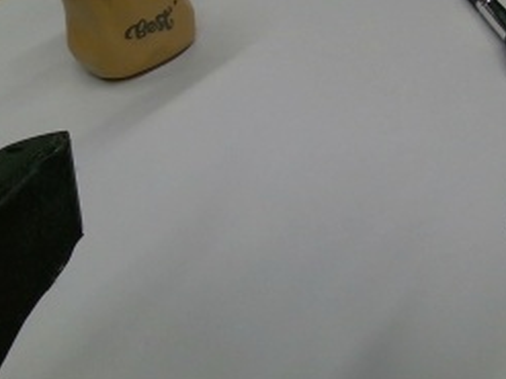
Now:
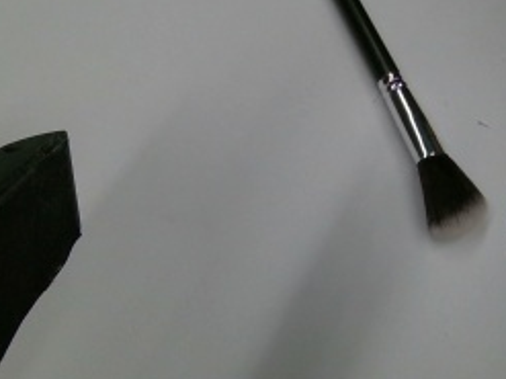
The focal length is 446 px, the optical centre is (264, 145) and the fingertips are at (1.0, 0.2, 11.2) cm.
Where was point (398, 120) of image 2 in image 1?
[490, 20]
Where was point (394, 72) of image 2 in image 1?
out of view
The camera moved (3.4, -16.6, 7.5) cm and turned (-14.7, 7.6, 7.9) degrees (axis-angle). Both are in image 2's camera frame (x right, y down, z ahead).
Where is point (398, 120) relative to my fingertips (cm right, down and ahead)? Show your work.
Match in image 1: (490, 20)
Lens distortion: small
With the camera's turn undone = (490, 20) rotated by (14.7, -7.6, -7.9) degrees = (414, -134)
Shift in y = -134 − 120 = -254 px
Pixels from centre = -134 − 145 = -279 px
Depth = (focal length × move down − pixels from centre × move ahead) / shift = (446 × (-16.6) − (-279) × 7.5) / (-254) = (-7403.6 − (-2092.5)) / (-254) = -5311.1 / (-254) = 20.9 cm
Right of the camera = (x − centre x) × depth / focal length = (398 − 264) × 20.9 / 446 = 6.3 cm
Down from the camera = (y − centre y) × depth / focal length = (120 − 145) × 20.9 / 446 = -1.2 cm
From the fingertips = (right, down, depth) − fingertips = (6.3, -1.2, 20.9) − (1.0, 0.2, 11.2) = (5.3, -1.4, 9.7) cm
Is that point where the fingertips would close? no
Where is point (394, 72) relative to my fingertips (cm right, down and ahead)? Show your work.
Match in image 1: out of view, so can't triangulate
Estimated depth ≈ 21.3 cm
Right of the camera = (x − centre x) × depth / focal length = (394 − 264) × 21.3 / 446 = 6.2 cm
Down from the camera = (y − centre y) × depth / focal length = (72 − 145) × 21.3 / 446 = -3.5 cm
From the fingertips = (right, down, depth) − fingertips = (6.2, -3.5, 21.3) − (1.0, 0.2, 11.2) = (5.2, -3.7, 10.1) cm
Is that point where the fingertips would close? no
